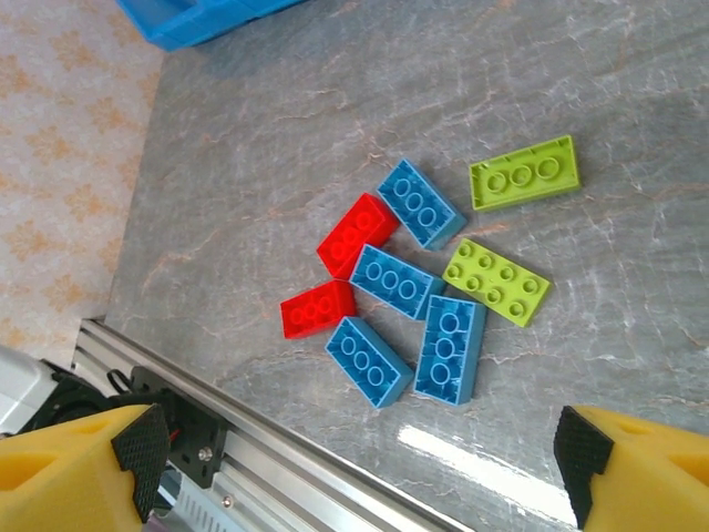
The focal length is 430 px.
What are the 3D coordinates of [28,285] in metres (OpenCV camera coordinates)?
(-0.485, 0.034, 0.628)

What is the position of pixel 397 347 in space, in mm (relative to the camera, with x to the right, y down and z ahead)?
(28, 63, 319)

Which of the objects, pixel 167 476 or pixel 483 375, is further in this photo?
pixel 167 476

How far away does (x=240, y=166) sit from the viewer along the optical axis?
47.8 centimetres

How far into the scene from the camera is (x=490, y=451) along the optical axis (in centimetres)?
26.6

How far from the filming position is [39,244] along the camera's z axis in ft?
2.073

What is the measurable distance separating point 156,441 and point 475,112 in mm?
290

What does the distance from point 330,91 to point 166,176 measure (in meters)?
0.297

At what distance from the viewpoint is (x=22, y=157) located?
604 mm

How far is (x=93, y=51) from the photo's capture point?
652 mm

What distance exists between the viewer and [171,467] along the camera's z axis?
479 millimetres

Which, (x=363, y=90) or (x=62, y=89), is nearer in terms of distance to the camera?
(x=363, y=90)

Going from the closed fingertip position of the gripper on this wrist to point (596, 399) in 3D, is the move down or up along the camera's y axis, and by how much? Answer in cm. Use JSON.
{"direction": "down", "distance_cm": 4.0}

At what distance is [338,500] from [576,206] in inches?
10.71

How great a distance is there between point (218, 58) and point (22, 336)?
19.45 inches

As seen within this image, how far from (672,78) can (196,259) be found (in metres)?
0.461

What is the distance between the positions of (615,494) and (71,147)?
776 mm

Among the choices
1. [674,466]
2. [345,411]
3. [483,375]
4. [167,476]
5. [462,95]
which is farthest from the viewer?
[167,476]

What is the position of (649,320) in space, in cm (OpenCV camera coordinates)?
(15.3, 3.1, 22.6)

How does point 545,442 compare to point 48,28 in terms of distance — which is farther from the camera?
point 48,28

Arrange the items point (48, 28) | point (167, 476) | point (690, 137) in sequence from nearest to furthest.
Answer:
point (690, 137), point (167, 476), point (48, 28)

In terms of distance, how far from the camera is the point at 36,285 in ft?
2.084

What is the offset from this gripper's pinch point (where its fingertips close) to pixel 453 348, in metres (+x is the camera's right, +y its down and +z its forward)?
(0.058, 0.018, 0.175)

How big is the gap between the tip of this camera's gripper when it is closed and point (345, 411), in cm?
26.0

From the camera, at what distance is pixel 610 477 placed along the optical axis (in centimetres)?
7.5

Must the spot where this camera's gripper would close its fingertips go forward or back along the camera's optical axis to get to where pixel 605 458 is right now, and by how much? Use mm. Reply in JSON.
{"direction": "back", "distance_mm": 17}

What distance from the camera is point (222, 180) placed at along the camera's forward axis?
1.633 ft
